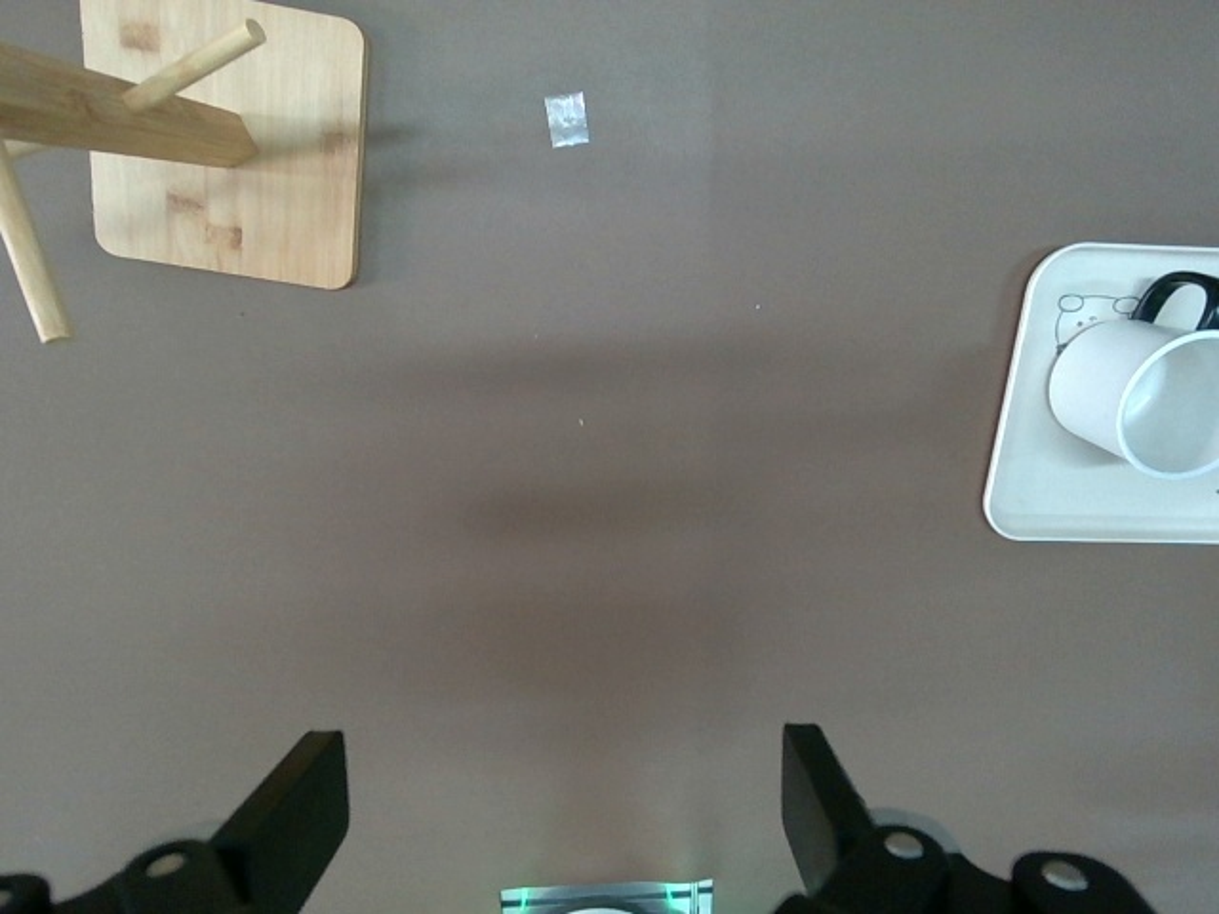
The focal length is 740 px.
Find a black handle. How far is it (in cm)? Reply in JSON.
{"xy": [1162, 290], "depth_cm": 49.1}
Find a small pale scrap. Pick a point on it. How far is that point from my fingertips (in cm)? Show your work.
Where the fingertips would meet: at (569, 744), depth ≈ 16.4 cm
Small pale scrap: at (564, 109), depth ≈ 46.0 cm
Ahead = object depth − fingertip depth = 46.0 − 16.4 = 29.6 cm
Right of the fingertips ≈ -2.1 cm
Down from the fingertips ≈ -28.5 cm
Distance = √(ahead² + right² + down²) = √(29.6² + (-2.1)² + (-28.5)²) = 41.1 cm
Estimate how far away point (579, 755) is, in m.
0.618
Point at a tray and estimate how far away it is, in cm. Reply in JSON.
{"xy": [1056, 486], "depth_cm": 55.4}
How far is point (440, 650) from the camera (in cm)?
57.9
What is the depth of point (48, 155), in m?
0.456
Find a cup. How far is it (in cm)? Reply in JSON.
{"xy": [1132, 381], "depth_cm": 45.1}
